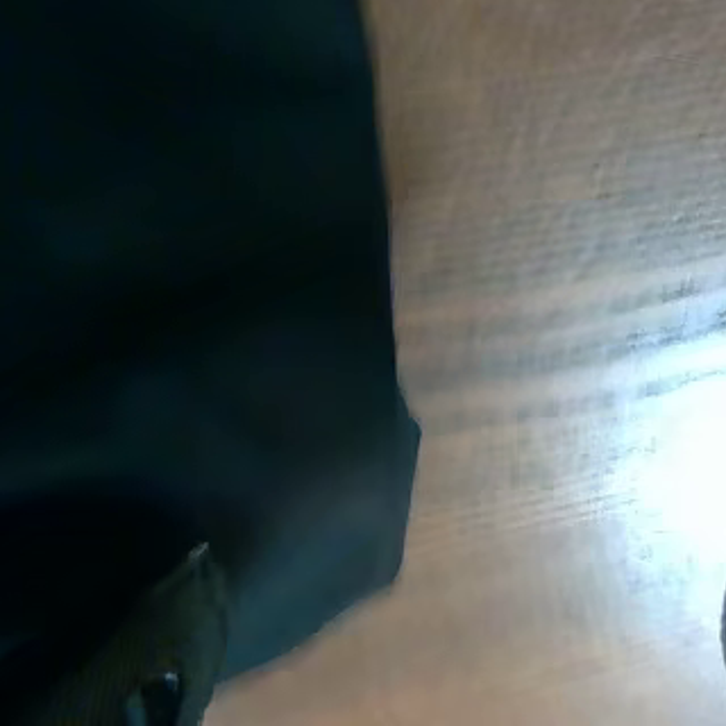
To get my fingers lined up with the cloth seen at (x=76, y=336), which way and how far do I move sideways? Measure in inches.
left by 2.7 inches

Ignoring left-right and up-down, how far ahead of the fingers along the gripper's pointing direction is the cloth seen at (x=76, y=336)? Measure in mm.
42 millimeters

